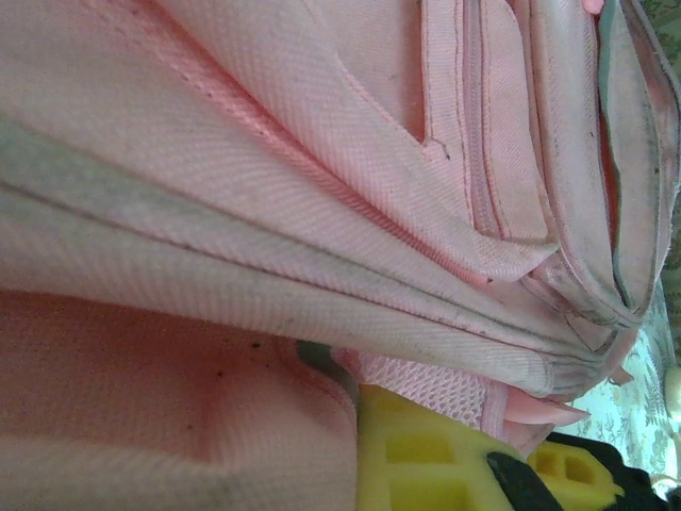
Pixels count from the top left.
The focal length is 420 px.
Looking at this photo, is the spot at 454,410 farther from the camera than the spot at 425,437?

Yes.

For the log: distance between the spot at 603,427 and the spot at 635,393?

Approximately 9.6 cm.

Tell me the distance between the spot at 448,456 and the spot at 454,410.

Approximately 5.0 cm.

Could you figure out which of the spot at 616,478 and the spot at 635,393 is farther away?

The spot at 635,393.

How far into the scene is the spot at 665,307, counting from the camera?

Approximately 53.5 cm.

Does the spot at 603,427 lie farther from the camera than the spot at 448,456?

Yes.

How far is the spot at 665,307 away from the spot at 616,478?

Approximately 48.8 cm.

